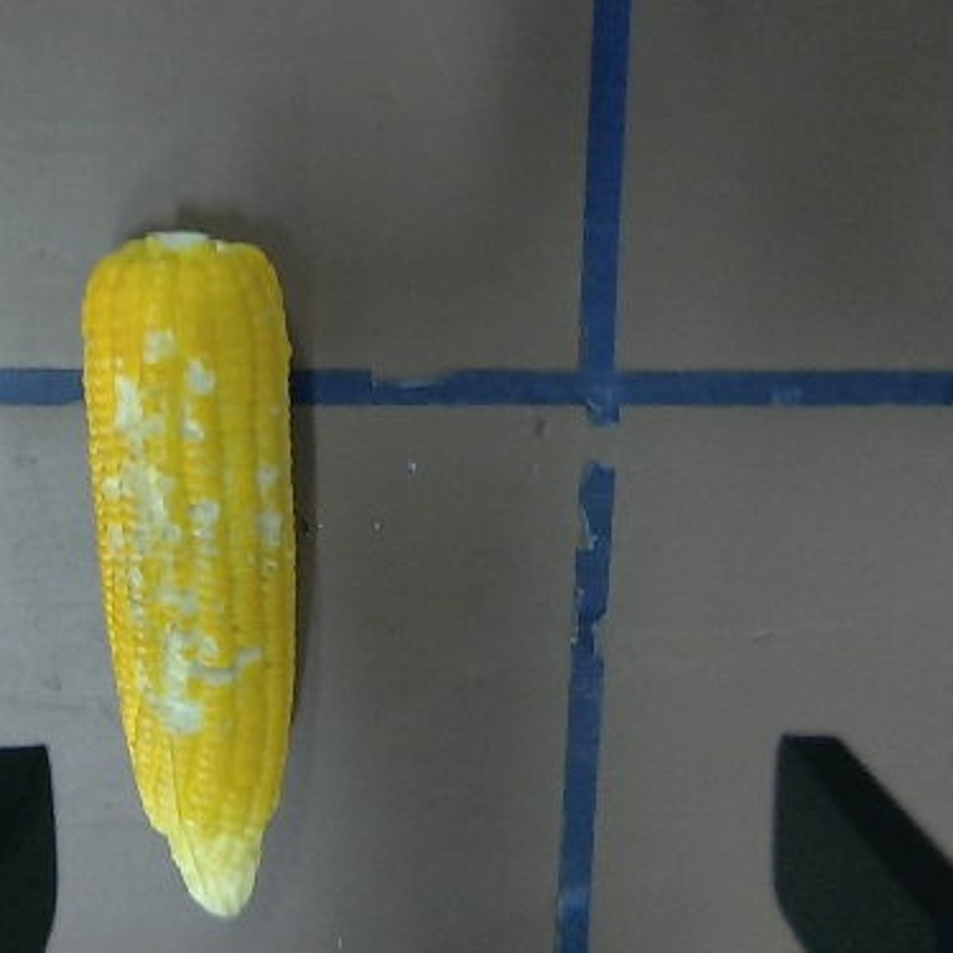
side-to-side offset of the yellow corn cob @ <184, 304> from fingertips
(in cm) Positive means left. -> 4.2
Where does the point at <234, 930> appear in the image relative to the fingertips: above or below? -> below
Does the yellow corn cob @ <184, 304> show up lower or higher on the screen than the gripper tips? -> higher
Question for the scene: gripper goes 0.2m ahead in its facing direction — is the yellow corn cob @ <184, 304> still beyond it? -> no
